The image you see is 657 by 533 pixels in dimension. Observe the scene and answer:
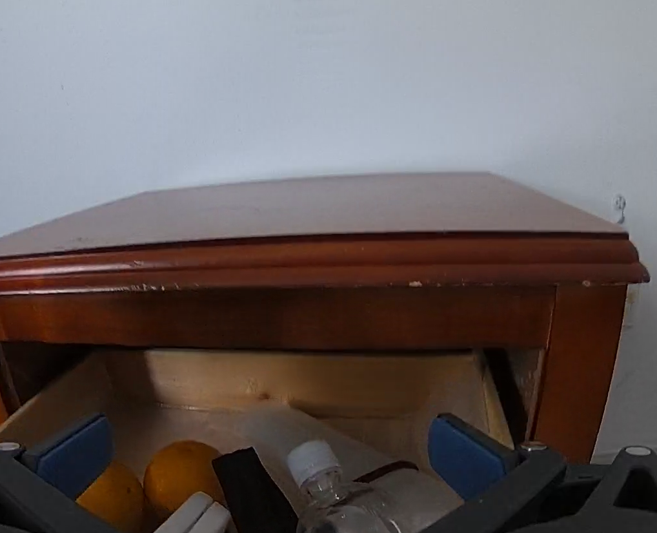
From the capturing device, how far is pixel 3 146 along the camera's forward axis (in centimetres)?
64.6

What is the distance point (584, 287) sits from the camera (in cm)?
23.5

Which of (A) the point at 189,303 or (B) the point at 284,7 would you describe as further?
(B) the point at 284,7

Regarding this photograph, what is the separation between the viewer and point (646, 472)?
0.233ft

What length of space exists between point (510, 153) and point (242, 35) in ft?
1.284

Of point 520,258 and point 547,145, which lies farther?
point 547,145

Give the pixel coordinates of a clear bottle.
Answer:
[336,506]

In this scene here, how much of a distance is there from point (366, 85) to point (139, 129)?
325 mm

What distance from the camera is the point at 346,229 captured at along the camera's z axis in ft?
0.824

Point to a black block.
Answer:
[255, 493]

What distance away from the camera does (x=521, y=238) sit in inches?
8.94

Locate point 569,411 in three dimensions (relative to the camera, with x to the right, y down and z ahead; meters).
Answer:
(0.150, 0.085, 0.257)

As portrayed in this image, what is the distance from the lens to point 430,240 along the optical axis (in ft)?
0.762

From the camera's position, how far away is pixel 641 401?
26.71 inches

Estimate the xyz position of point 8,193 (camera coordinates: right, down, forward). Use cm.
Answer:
(-52.8, -13.2, 66.7)

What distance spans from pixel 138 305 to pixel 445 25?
531mm

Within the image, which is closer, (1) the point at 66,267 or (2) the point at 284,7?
(1) the point at 66,267

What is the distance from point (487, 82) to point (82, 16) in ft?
1.948

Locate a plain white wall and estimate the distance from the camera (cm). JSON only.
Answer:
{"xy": [272, 29], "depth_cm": 58.5}

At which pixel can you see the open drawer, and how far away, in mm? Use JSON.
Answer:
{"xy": [49, 403], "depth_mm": 307}

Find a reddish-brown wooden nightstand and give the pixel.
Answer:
[284,222]

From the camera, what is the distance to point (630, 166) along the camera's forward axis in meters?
0.590
